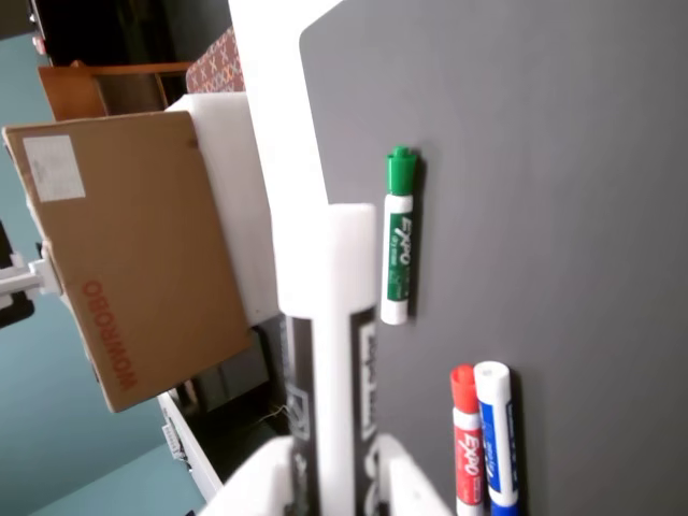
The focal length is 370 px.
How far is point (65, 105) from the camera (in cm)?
185.7
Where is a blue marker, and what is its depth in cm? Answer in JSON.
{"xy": [497, 441], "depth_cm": 21.7}
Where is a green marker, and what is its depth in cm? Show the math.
Location: (398, 238)
Edge pixels: (394, 325), (401, 146)
Size in the image = √((401 - 394)² + (325 - 146)²) = 179 px
Physical size ≈ 12.1 cm
Distance from the camera = focal length × physical size / size in the image = 370 × 12.1 / 179 = 25.0 cm
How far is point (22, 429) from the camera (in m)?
2.667
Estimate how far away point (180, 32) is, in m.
2.635
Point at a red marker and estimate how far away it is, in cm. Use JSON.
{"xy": [464, 453], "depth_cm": 24.1}
